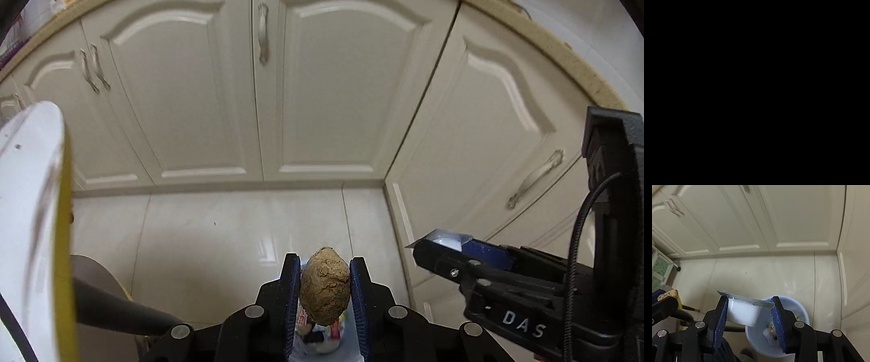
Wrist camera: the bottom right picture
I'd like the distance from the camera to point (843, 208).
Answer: 44.3 centimeters.
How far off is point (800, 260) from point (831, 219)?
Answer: Estimated: 37.8 centimeters.
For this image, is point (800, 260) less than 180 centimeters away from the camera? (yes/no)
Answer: Yes
